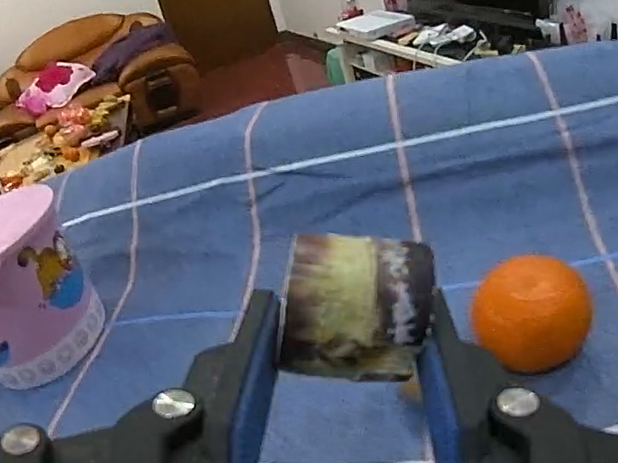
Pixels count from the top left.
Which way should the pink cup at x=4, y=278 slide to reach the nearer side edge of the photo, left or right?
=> left
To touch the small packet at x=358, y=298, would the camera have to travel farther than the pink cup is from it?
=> no
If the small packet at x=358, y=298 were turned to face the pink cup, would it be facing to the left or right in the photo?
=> left
